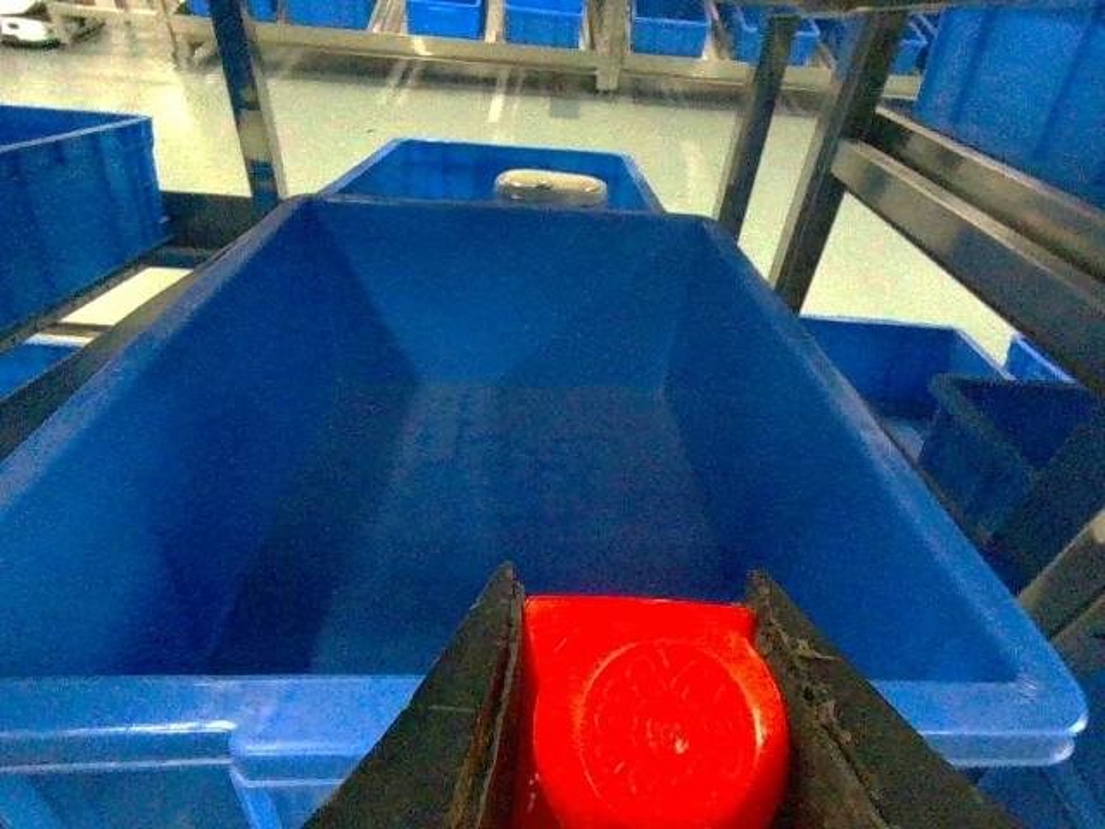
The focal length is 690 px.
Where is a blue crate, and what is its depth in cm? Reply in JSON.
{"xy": [380, 700], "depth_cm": 17.8}
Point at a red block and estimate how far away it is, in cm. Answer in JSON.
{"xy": [655, 712], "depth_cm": 7.2}
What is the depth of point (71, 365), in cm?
56.8
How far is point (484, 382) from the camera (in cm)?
65.7
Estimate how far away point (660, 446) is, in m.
0.60
